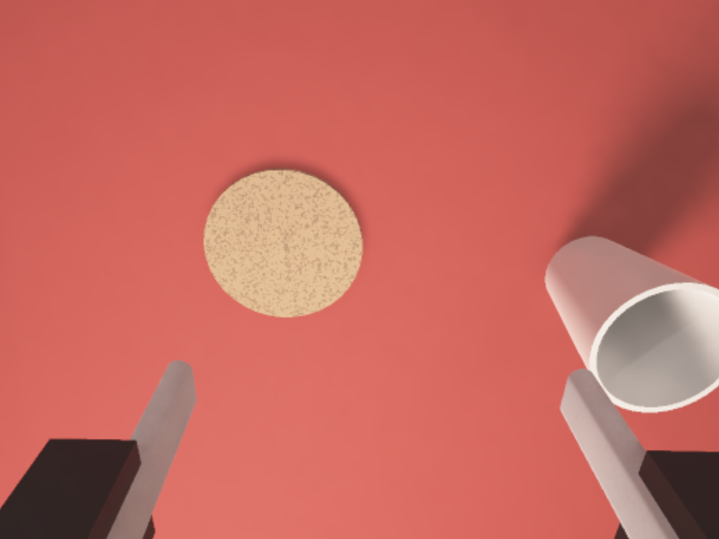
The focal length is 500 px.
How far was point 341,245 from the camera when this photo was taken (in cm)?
29.7

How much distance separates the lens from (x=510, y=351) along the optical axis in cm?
33.5

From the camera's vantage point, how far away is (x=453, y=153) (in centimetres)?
28.0

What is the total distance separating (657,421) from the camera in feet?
1.189

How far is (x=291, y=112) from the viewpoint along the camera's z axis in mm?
268

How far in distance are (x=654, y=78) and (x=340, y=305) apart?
21.5 cm

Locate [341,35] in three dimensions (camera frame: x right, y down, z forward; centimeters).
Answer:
(-0.9, -12.0, 25.3)

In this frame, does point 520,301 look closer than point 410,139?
No

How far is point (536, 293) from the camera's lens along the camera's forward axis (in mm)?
318

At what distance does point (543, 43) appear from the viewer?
25.8 centimetres

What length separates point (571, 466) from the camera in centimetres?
37.8

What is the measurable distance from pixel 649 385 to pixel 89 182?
12.59 inches

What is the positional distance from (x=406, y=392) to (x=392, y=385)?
1.1 centimetres

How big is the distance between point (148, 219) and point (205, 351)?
0.308ft

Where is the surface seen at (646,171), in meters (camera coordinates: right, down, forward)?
(0.162, -0.056, 0.287)
